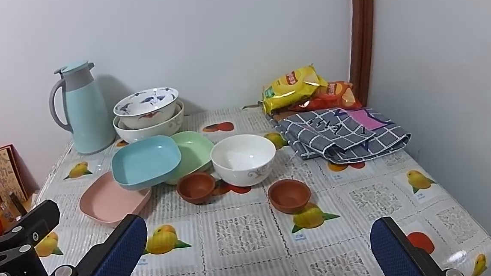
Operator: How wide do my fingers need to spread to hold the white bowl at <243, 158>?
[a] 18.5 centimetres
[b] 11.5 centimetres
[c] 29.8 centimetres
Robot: [b]
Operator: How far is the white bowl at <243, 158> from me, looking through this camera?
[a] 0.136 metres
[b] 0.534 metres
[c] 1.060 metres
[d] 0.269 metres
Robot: [b]
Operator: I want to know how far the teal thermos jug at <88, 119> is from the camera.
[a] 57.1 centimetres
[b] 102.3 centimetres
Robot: [a]
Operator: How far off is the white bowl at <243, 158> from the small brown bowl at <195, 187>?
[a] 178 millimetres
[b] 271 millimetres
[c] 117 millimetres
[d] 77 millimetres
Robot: [c]
